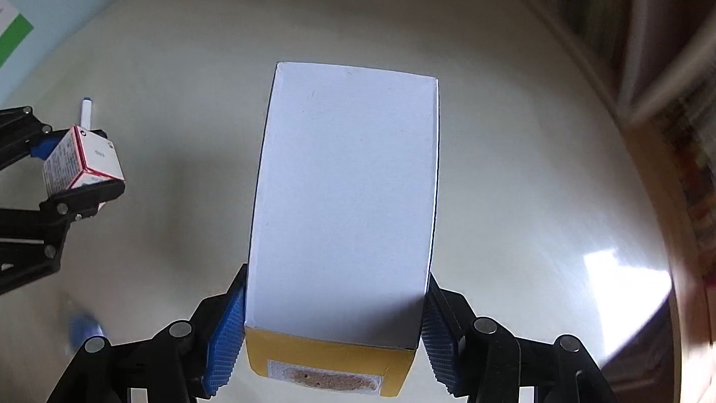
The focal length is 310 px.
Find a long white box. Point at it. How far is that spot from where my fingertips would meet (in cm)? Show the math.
Where the fingertips would meet: at (334, 276), depth ~ 12.9 cm
Long white box: at (345, 195), depth ~ 9.2 cm
Ahead = object depth - fingertip depth = 9.2 - 12.9 = -3.7 cm
Right of the fingertips ~ 0.3 cm
Down from the fingertips ~ -3.5 cm
Total distance = sqrt(ahead**2 + right**2 + down**2) = sqrt((-3.7)**2 + 0.3**2 + (-3.5)**2) = 5.1 cm
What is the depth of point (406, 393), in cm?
16.4
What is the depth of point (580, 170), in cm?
18.8
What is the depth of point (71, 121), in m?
0.27
